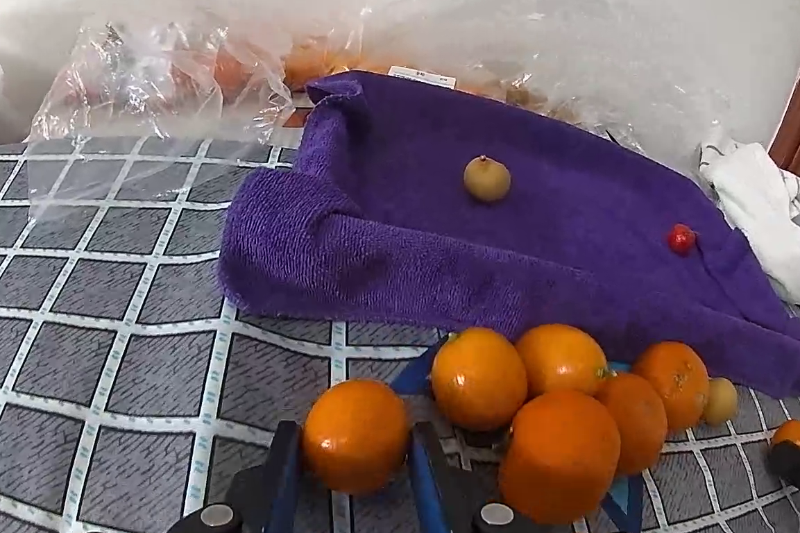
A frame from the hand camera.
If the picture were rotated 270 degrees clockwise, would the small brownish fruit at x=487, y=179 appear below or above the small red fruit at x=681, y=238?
Below
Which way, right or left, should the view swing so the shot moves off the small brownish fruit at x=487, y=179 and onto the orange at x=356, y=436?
Left
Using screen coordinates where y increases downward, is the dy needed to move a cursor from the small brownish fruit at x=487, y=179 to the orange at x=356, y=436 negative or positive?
Positive
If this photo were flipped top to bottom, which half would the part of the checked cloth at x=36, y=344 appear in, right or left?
Left
